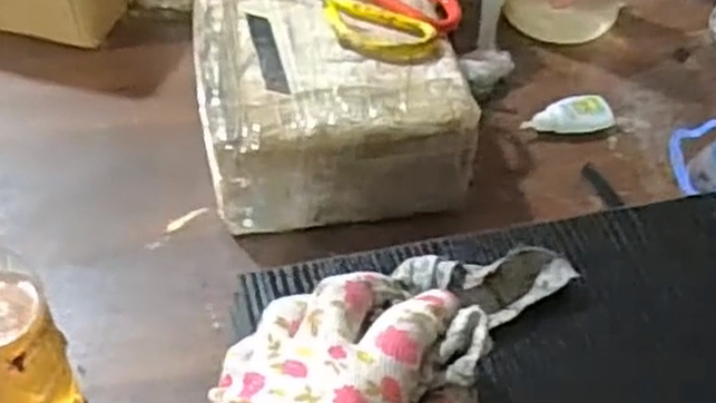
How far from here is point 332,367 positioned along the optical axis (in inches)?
11.80

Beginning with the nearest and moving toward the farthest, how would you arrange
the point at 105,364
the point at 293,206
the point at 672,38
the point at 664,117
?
1. the point at 105,364
2. the point at 293,206
3. the point at 664,117
4. the point at 672,38

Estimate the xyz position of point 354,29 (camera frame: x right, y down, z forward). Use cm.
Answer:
(-0.3, -13.2, 67.7)

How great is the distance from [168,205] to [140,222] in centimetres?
2.6

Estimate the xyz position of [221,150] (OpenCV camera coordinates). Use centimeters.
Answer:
(-9.7, -3.5, 61.3)

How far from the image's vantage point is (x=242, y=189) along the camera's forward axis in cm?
62.9

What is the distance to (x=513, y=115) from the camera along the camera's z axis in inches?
30.68

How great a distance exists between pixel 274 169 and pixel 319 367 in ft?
1.10

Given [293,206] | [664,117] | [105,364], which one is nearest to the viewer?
[105,364]

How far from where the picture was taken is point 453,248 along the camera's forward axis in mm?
415

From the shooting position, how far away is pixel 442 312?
330 millimetres

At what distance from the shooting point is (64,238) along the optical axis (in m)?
0.67

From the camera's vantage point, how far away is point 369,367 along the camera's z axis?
0.30 metres

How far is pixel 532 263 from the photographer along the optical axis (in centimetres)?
39.8

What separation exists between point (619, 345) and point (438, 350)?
132 millimetres

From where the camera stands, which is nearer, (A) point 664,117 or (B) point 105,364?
(B) point 105,364

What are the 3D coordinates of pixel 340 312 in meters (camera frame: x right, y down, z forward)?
(-0.007, 0.041, 0.315)

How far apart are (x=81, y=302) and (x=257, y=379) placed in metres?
0.36

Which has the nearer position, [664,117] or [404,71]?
[404,71]

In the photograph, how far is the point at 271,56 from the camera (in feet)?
2.19

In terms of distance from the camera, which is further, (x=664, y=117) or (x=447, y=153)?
(x=664, y=117)

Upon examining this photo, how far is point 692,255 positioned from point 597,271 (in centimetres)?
4.8

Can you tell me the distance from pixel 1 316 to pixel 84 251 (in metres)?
0.20
